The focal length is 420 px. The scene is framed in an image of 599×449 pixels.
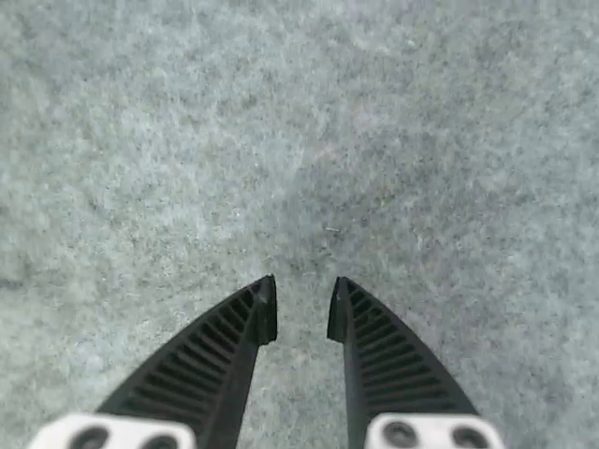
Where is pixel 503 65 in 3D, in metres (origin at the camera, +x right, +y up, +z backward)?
(0.072, 0.054, -0.150)

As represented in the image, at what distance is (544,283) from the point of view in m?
0.148

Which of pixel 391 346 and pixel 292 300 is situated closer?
pixel 391 346

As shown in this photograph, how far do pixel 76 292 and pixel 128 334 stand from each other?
0.084 ft

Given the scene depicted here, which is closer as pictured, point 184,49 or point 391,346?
point 391,346

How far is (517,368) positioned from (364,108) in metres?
0.106

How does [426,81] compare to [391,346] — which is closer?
[391,346]

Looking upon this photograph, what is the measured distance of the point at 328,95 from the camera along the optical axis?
0.155 metres

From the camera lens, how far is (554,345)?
14.7 cm

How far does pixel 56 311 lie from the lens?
16.0 centimetres

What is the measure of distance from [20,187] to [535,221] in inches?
7.44

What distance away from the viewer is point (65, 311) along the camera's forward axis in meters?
0.160

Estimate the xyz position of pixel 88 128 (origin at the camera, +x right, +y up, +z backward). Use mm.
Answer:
(-78, 35, -161)

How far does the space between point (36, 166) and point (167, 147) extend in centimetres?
5.1

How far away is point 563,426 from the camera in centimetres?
14.6

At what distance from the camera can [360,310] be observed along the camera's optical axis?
0.382 ft

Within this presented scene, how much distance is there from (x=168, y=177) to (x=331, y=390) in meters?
0.098

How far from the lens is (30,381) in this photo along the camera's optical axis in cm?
16.1

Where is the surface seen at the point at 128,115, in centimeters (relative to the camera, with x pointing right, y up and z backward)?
(-6.3, 3.9, -16.0)

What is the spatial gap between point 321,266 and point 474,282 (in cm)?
5.4

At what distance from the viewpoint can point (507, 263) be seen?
0.488ft
